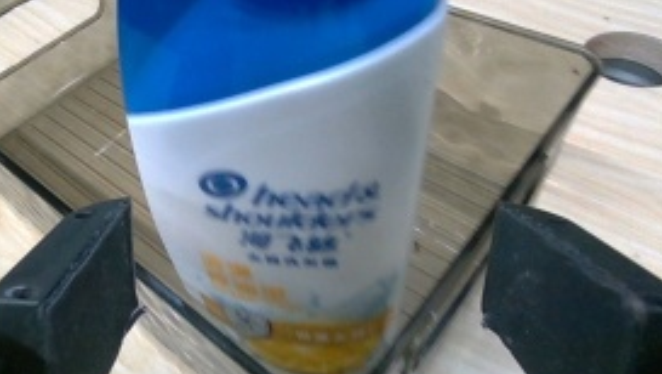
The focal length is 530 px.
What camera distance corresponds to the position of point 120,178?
260 millimetres

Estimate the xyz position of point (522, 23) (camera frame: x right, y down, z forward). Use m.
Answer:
(0.114, -0.099, 0.337)

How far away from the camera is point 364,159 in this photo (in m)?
0.090

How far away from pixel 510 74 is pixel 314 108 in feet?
0.509

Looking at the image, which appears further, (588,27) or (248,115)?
(588,27)

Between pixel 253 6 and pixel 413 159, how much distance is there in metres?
0.041

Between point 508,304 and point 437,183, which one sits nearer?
point 508,304

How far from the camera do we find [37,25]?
1.168ft

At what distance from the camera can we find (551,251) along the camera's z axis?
8.5 centimetres

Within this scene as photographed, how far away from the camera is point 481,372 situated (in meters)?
0.199

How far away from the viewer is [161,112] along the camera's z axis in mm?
86

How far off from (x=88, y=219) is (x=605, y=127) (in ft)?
0.861

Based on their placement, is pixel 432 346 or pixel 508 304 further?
pixel 432 346

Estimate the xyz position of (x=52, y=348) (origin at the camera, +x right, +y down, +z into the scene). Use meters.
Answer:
(-0.035, 0.020, 0.061)

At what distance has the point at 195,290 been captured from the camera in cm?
13.8

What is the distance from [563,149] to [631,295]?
21.2cm

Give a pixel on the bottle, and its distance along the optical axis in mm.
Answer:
[292,193], 93 mm

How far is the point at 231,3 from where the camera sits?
0.077 metres
